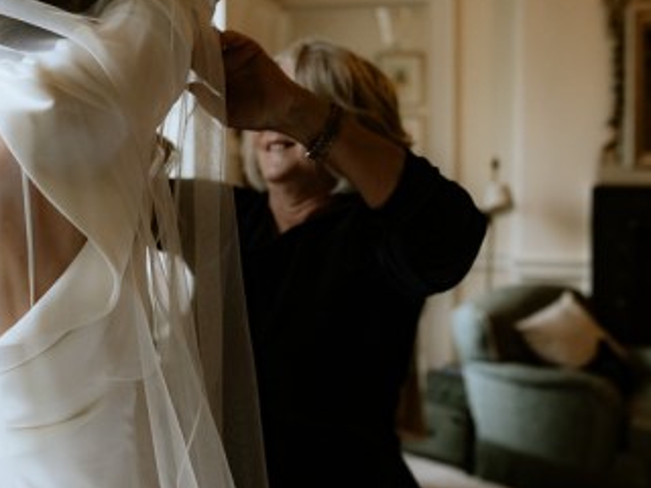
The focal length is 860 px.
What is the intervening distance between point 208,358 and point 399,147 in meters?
0.35

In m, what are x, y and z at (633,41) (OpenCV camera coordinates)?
(1.59, -1.05, 4.48)

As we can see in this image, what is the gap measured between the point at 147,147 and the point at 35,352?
20 centimetres

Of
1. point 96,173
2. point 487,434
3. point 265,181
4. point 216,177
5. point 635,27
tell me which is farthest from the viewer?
point 635,27

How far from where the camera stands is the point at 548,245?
4.64 metres

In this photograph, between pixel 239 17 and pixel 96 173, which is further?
pixel 239 17

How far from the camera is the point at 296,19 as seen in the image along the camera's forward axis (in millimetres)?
4903

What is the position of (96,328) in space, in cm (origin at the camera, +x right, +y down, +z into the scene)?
(-20, 7, 75)

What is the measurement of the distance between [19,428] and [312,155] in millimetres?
421

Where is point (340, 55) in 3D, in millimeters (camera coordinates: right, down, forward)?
(21, -256, 1157)

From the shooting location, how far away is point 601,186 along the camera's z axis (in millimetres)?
4493

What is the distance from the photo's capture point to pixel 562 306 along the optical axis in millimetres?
3959

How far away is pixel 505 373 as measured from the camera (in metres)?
3.62

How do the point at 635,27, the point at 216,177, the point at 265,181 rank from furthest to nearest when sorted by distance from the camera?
the point at 635,27 → the point at 265,181 → the point at 216,177

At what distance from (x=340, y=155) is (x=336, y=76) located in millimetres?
216

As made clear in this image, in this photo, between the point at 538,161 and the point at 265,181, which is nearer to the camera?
the point at 265,181

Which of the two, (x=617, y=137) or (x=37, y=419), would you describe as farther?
(x=617, y=137)

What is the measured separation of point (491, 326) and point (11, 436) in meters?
3.16

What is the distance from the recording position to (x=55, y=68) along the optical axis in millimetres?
646

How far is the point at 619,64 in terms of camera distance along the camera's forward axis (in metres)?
4.52

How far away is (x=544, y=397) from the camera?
3.52 metres

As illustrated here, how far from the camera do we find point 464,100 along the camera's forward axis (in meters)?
4.81

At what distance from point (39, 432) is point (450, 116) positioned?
4218 millimetres
